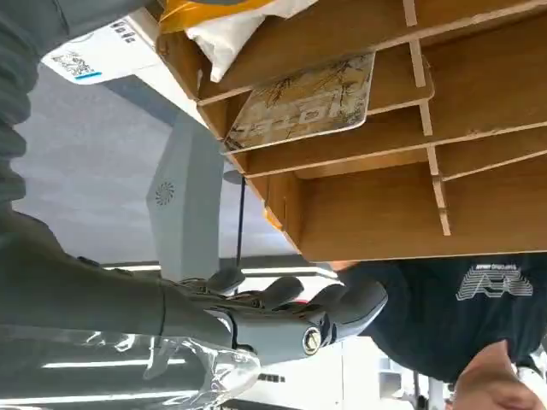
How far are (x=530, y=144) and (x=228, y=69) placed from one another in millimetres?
140

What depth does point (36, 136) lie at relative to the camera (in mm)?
2076

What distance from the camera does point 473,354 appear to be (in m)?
0.79

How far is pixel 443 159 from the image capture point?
7.41 inches

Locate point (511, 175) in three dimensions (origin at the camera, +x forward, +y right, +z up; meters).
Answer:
(0.216, 0.140, 0.017)

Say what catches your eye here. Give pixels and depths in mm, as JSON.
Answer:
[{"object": "grey sensor stand", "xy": [183, 206], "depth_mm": 1277}, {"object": "patterned card", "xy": [306, 102], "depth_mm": 135}, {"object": "cardboard divider box", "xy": [508, 196], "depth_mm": 214}]

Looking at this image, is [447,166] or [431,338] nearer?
[447,166]

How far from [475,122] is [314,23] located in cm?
8.1

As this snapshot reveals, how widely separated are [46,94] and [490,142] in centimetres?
192.4

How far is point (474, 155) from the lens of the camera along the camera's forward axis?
179 mm

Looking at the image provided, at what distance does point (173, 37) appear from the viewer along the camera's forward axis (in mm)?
165

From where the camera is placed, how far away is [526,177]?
213 millimetres

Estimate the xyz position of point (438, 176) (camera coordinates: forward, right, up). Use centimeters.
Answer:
(18.4, 8.2, 1.4)

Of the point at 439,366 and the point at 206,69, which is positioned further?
the point at 439,366

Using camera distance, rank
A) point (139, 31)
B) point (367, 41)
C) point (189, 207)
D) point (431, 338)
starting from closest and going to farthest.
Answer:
point (367, 41) < point (139, 31) < point (431, 338) < point (189, 207)

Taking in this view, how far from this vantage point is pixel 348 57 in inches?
5.66

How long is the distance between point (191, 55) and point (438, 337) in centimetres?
81.0

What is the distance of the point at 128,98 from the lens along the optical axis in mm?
1675
